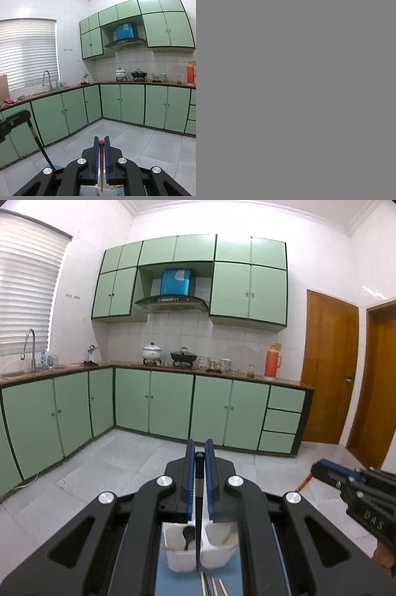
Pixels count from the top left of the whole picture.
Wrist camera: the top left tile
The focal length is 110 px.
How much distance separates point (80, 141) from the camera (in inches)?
62.10

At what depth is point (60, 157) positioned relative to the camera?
1.209 m

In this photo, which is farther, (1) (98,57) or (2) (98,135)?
(1) (98,57)

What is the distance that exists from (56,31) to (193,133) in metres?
3.125

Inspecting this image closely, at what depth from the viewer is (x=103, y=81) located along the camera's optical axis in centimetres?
261.6

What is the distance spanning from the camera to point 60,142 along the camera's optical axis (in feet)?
5.166

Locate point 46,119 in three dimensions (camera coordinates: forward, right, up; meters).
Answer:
(1.412, -0.731, -0.281)

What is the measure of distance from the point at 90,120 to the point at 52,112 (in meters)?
0.830

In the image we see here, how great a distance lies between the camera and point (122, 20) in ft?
5.388

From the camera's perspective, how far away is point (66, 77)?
7.347ft

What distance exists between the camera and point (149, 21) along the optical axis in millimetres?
1332

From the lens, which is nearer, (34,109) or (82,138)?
(34,109)

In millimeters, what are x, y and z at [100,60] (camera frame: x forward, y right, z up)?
(2753, 51, 968)

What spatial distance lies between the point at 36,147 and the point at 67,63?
1.733 meters

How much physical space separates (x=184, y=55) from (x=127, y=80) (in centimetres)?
133.1

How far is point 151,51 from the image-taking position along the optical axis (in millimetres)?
1808
